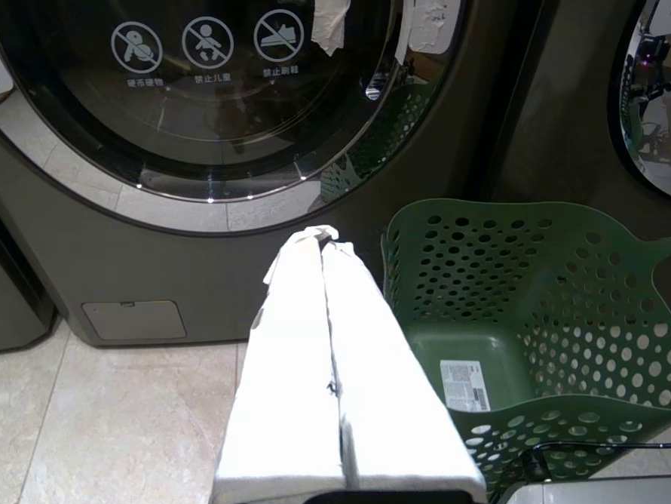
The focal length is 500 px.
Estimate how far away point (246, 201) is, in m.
0.655
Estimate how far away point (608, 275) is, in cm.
65.9
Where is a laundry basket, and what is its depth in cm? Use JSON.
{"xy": [545, 331], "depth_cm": 78.1}
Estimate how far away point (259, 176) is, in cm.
64.1
